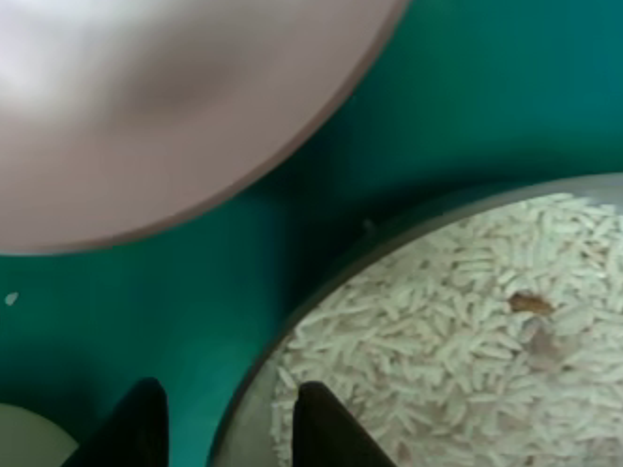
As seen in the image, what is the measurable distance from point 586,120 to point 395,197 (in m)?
0.04

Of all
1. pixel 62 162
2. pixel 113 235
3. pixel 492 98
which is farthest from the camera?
pixel 492 98

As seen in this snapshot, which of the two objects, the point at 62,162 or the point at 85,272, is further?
the point at 85,272

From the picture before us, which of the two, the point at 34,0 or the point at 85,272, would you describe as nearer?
the point at 34,0

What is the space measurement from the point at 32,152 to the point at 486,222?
0.09 m

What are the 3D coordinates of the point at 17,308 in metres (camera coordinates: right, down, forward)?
(-0.070, 0.018, 0.138)

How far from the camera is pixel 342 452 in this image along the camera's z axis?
72 millimetres

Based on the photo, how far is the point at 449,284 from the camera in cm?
12.5

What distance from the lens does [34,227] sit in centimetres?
8.6

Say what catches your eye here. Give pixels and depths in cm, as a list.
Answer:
- white bowl (533, 346): 12.7 cm
- empty bowl (36, 27): 11.4 cm

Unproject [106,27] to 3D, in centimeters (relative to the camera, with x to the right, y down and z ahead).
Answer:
(-4.1, -4.1, 11.6)

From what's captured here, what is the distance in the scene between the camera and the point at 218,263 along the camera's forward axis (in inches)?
5.32

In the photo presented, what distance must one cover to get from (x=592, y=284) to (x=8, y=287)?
125 mm

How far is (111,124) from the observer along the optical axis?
0.12 metres

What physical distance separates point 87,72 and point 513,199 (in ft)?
0.29

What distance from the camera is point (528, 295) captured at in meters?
0.13

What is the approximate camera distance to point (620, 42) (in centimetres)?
12.4

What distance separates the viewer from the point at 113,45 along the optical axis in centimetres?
11.6
